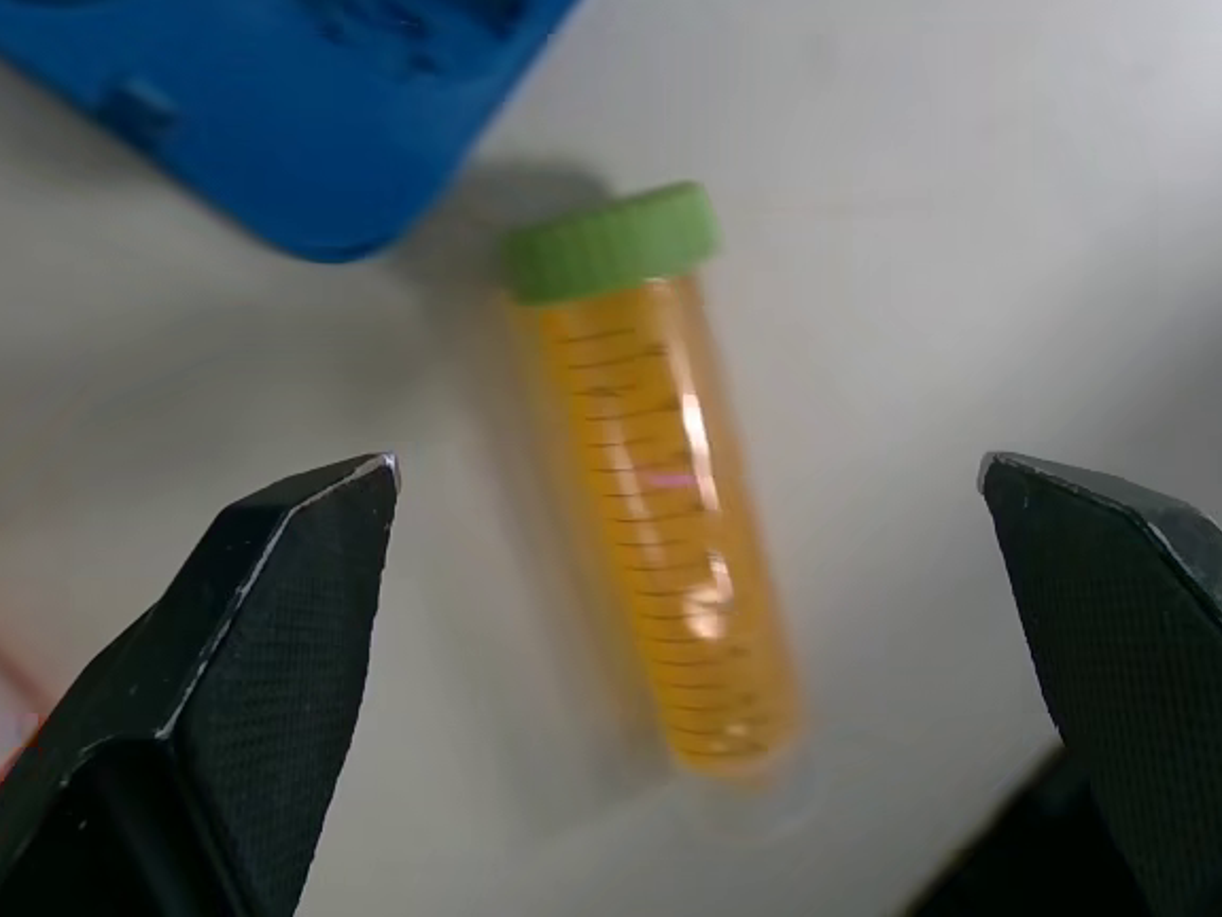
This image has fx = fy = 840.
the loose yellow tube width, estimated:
3 cm
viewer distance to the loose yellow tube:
15 cm
